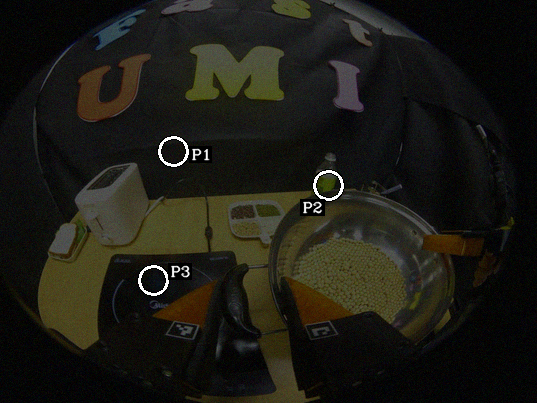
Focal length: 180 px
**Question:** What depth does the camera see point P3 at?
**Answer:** 9.0in

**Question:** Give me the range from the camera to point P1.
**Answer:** 21.4in

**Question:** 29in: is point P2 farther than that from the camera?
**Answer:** No

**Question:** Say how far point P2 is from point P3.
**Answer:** 18.3in

